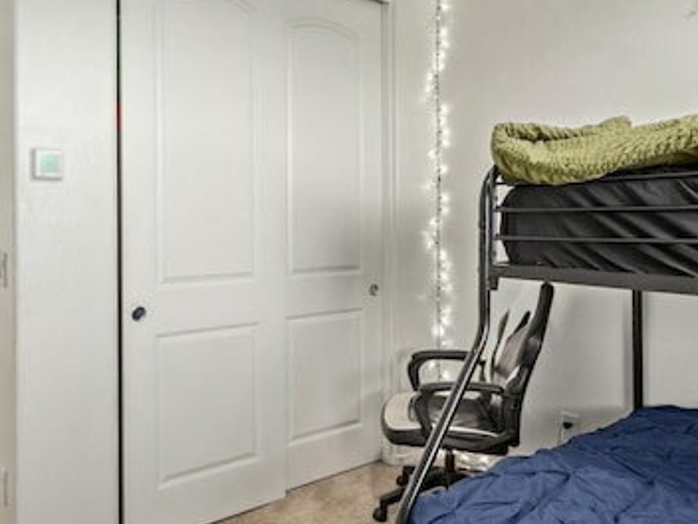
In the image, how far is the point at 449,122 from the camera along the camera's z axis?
3.26 meters

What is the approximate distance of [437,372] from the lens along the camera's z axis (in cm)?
333

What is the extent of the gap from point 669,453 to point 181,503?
1.69 metres

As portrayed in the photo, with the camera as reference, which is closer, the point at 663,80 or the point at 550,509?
the point at 550,509

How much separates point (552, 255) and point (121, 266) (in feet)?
4.80

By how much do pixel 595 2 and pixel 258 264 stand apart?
183 centimetres

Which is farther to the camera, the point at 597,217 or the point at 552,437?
the point at 552,437

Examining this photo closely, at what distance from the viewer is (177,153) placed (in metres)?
2.35

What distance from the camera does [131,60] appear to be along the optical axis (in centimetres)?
220

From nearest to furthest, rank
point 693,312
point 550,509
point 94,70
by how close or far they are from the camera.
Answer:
point 550,509
point 94,70
point 693,312

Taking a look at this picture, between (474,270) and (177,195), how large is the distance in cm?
153

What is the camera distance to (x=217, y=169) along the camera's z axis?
8.14 ft

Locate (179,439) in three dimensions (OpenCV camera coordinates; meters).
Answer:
(-0.67, 0.69, 2.43)

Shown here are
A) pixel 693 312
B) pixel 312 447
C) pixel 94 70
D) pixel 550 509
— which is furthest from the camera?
pixel 312 447

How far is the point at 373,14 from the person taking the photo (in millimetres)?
3095

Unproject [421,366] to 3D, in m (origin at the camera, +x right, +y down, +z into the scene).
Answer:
(0.34, 0.50, 3.11)

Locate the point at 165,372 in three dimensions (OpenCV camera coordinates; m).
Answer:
(-0.71, 0.42, 2.38)

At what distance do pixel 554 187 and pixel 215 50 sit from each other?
1.50m

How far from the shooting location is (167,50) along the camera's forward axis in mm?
2294

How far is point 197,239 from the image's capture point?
2444 mm

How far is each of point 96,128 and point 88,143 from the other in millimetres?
65

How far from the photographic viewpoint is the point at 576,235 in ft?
5.13

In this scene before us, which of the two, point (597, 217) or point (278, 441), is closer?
point (597, 217)
